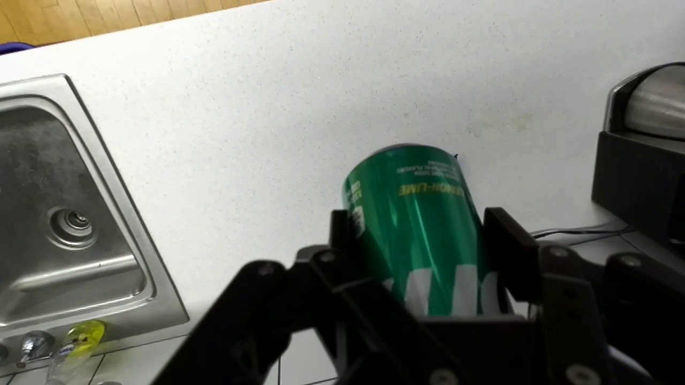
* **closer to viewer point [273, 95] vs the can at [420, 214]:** can at [420, 214]
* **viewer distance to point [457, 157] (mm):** 781
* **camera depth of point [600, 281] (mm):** 116
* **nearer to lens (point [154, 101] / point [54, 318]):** point [154, 101]
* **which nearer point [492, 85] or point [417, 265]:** point [417, 265]
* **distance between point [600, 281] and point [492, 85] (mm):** 675
